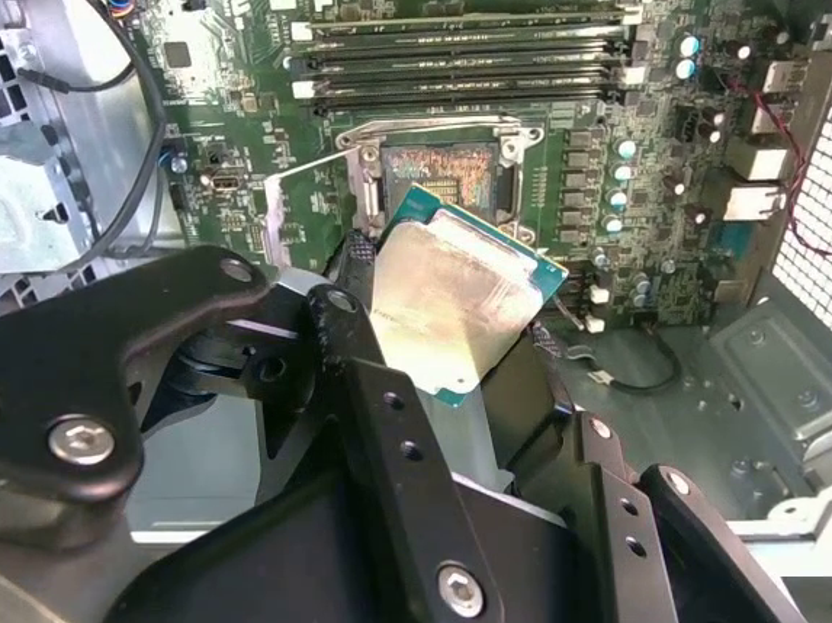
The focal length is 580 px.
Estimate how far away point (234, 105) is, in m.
0.280
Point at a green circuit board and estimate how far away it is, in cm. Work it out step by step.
Position in the image: (270, 82)
Endpoints: (188, 161), (720, 161)
Size in pixels = 720 − 188 = 532 px
Physical size ≈ 27.1 cm
Depth = focal length × physical size ÷ size in pixels = 580 × 27.1 ÷ 532 = 29.5 cm
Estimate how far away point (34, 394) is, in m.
0.064
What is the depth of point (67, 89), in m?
0.281
